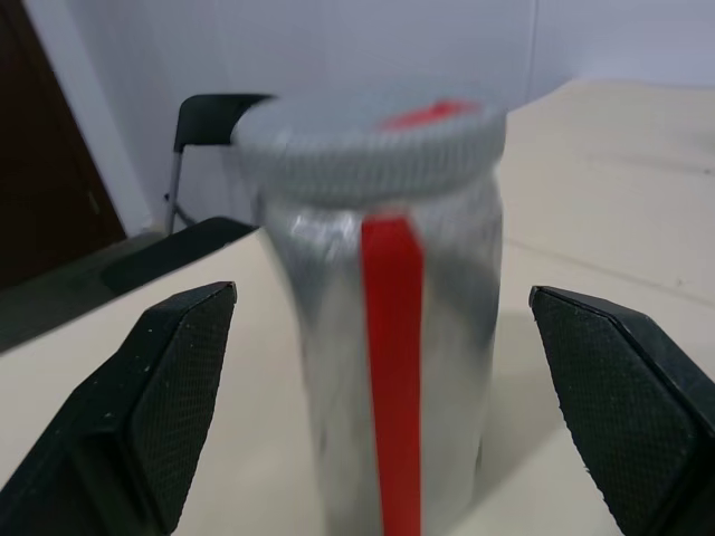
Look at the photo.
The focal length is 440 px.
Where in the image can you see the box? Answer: Not in the image.
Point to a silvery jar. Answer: <380, 369>
